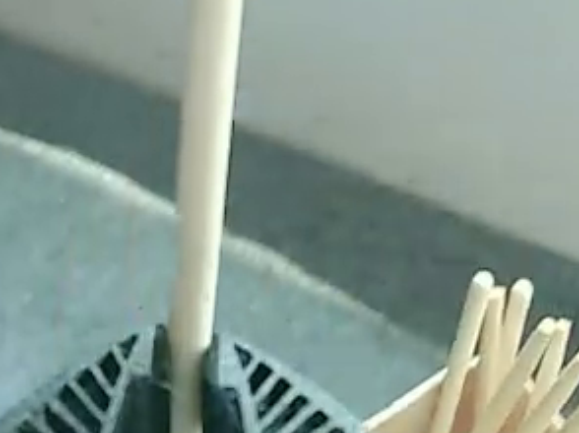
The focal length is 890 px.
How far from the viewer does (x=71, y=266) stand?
1.621 ft

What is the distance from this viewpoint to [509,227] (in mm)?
541

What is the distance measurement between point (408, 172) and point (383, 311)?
0.347 ft

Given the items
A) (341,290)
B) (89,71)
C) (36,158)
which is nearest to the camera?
(341,290)

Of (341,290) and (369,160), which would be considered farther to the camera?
(369,160)

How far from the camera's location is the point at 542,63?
467 millimetres

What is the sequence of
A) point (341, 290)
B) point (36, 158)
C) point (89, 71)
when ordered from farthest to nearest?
point (89, 71) > point (36, 158) > point (341, 290)

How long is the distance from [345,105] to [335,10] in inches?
2.48

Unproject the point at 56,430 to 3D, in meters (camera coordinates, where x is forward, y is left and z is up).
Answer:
(0.106, 0.028, -0.026)

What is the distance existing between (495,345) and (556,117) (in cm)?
25.9

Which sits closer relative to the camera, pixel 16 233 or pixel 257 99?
pixel 16 233

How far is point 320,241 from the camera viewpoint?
1.724ft

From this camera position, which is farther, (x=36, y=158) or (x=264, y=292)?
(x=36, y=158)

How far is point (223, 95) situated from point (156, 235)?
41.2cm

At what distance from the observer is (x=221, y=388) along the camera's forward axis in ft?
0.383

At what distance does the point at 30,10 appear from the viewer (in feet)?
2.124

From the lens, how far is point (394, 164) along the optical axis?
0.557 metres

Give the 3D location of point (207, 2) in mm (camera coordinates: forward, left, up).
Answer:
(106, 10, 26)

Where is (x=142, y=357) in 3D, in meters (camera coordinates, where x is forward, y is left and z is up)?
(0.123, 0.020, -0.019)

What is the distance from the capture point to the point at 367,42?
1.688 feet

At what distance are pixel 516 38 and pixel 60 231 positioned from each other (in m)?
0.276

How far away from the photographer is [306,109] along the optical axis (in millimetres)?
567

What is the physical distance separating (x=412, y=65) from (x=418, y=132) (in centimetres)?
4.4
